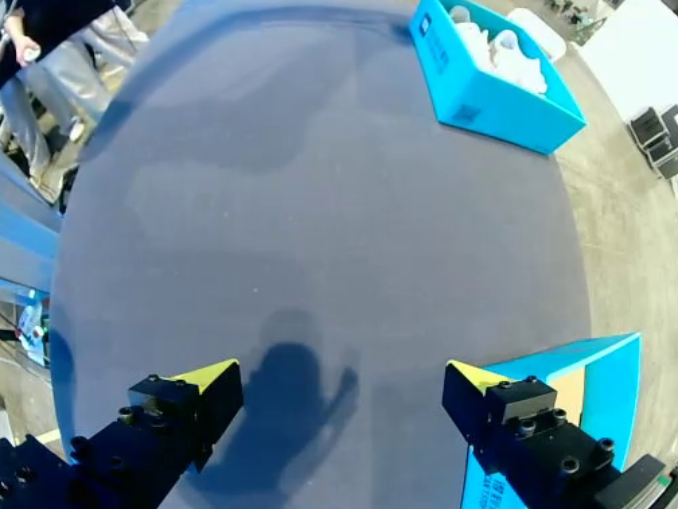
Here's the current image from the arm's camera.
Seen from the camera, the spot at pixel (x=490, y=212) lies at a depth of 412 mm.
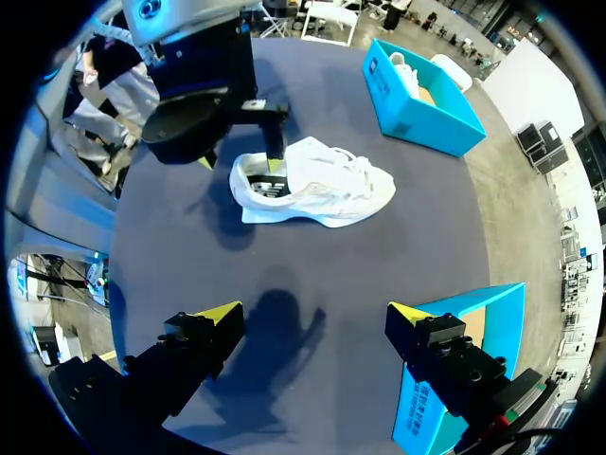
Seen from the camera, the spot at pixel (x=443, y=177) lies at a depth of 451 mm.
